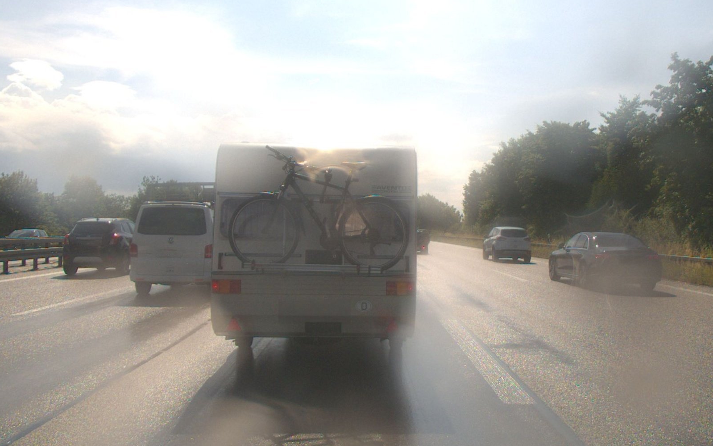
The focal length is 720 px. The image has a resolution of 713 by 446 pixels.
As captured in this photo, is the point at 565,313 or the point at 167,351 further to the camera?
the point at 565,313

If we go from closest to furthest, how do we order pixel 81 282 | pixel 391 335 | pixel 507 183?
pixel 391 335, pixel 81 282, pixel 507 183

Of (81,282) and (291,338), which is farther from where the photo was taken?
(81,282)

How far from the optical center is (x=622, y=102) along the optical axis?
156 ft

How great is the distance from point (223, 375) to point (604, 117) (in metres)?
43.7

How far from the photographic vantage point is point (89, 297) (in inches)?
605

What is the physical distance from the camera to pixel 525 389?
690 centimetres

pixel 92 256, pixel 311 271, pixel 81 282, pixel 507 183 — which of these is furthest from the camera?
pixel 507 183

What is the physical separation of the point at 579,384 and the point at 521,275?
57.0 feet

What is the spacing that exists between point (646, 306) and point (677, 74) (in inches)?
791

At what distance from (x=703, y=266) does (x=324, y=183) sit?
1828 cm

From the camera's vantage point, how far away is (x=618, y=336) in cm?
1042

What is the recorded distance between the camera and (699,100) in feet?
95.8

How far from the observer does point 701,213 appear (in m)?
27.6

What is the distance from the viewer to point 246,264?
694 centimetres

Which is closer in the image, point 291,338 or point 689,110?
point 291,338

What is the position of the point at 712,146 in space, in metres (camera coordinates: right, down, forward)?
(14.16, -2.92, 28.11)

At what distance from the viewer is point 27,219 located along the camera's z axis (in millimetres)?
76128

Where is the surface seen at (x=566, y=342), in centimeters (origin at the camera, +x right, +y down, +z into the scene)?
(288, 155, 976)

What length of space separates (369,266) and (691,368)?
394cm

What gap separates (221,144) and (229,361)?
2.14 m

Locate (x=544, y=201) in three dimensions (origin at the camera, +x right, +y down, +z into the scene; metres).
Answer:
(14.32, -1.54, 54.27)

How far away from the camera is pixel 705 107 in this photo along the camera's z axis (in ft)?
97.7
